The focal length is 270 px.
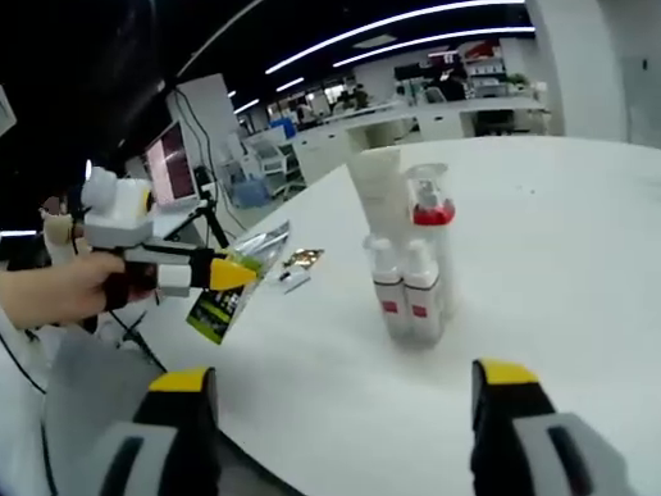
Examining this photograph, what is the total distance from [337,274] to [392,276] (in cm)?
19.6

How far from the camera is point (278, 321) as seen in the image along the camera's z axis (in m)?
0.372

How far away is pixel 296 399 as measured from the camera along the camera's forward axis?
24.9 cm

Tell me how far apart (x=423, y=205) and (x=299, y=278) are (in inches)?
10.67

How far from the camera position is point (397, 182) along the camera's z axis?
0.780 feet

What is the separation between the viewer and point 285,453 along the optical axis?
19.5 centimetres

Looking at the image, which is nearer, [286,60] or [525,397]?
[525,397]

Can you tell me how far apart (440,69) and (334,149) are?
297.6cm

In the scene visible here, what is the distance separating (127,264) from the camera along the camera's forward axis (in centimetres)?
19.6

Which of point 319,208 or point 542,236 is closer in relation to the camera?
point 542,236

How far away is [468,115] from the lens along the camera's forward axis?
6.947 ft

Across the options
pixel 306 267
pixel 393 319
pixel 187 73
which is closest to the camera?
pixel 393 319

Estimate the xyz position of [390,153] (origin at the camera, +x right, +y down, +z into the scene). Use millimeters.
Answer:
(53, -86, 229)

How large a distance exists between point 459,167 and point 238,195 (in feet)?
11.567

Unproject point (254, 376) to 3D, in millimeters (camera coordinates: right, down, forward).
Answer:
(-94, 156, 292)

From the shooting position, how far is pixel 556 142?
64.2 cm

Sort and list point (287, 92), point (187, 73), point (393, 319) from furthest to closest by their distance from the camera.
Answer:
point (287, 92) > point (187, 73) > point (393, 319)

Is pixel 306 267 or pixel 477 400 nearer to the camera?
pixel 477 400

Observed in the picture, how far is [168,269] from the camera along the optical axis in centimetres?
20.8

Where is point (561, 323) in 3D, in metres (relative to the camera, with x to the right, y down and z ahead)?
(0.244, 0.082, 0.198)

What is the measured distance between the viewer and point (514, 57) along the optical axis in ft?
10.360

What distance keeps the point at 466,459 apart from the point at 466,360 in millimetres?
102

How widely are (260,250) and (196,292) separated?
13.98 inches
